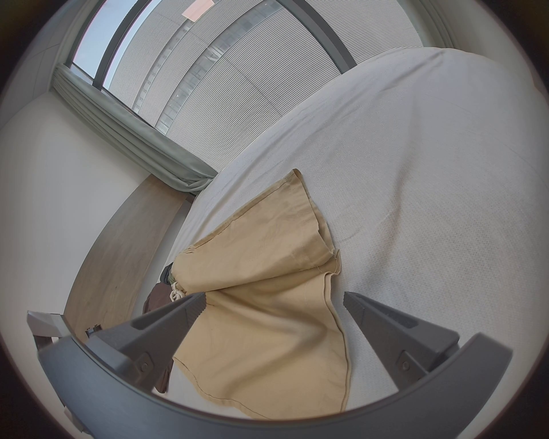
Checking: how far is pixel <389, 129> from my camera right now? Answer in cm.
18.1cm.

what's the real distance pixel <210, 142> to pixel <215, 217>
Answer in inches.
34.5in.

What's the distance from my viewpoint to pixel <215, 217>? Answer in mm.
518mm.

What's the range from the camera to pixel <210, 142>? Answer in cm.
106.4cm.

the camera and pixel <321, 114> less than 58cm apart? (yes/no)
Yes.

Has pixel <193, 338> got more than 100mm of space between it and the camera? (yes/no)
Yes.

